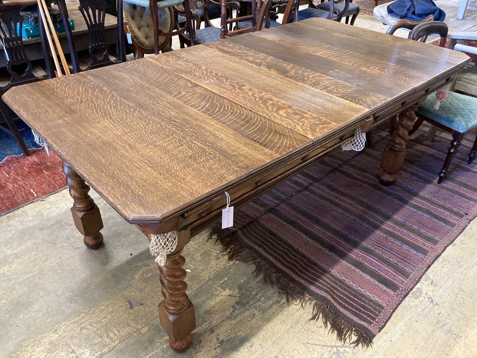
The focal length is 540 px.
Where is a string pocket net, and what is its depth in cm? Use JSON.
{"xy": [163, 246], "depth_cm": 194.1}
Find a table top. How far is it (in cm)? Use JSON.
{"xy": [220, 109], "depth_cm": 231.5}
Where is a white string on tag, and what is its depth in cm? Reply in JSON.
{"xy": [227, 214], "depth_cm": 201.2}
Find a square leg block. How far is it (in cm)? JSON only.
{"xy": [177, 322], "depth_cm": 219.5}
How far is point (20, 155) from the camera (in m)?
3.589
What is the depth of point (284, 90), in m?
2.483
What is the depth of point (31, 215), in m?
3.048
